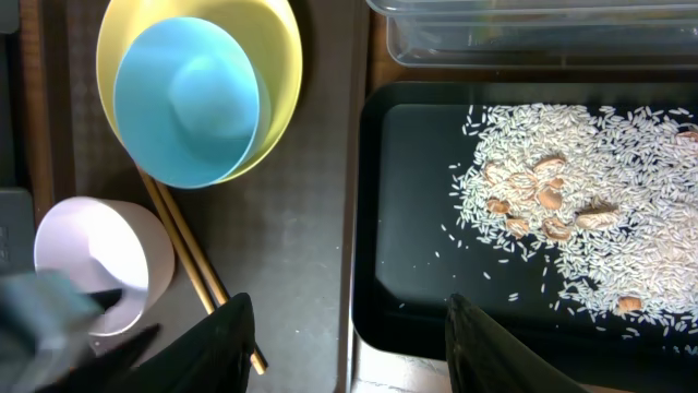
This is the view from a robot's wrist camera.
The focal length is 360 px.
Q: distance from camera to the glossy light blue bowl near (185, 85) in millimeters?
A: 298
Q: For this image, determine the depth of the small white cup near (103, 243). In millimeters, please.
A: 342
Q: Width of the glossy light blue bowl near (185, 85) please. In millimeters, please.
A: 113
